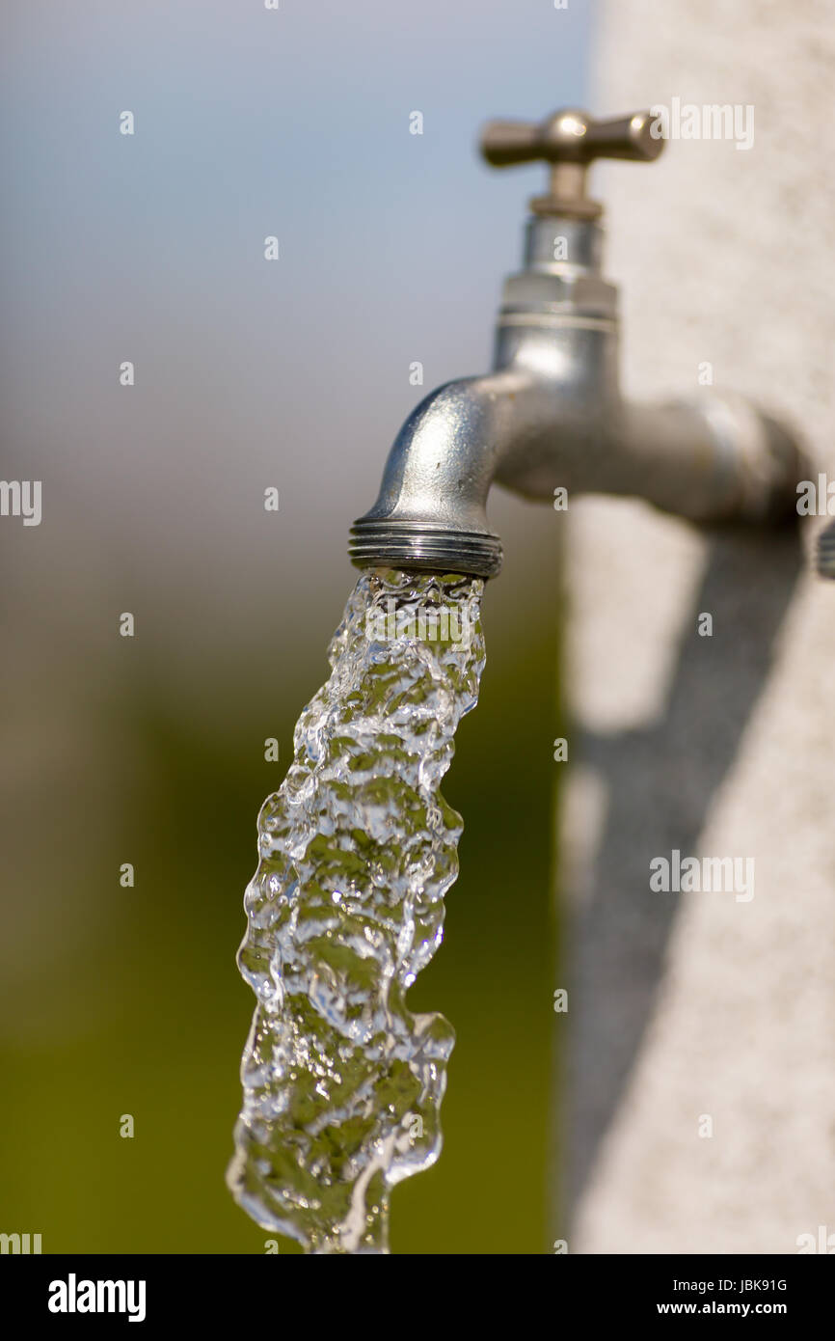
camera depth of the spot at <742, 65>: 411 mm
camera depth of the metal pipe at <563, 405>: 377 mm
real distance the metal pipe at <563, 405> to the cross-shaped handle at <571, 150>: 47 mm
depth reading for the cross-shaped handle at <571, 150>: 386 mm
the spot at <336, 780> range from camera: 361 mm
